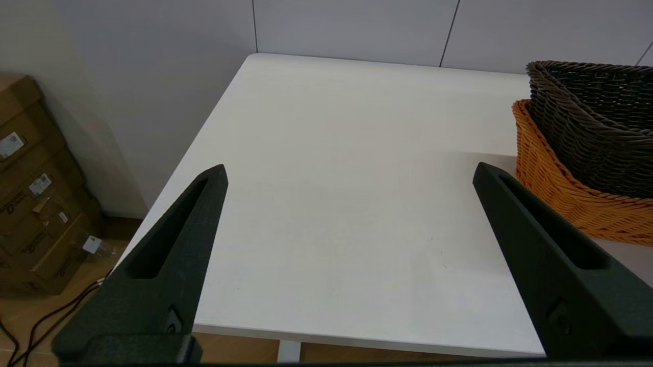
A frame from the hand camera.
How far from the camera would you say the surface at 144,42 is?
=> approx. 68.5 centimeters
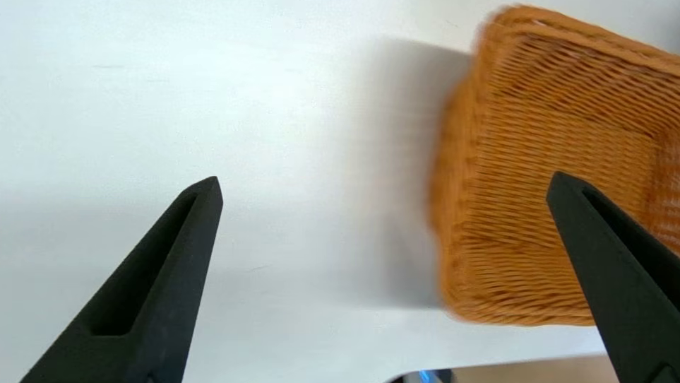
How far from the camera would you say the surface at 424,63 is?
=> approx. 34.8 centimeters
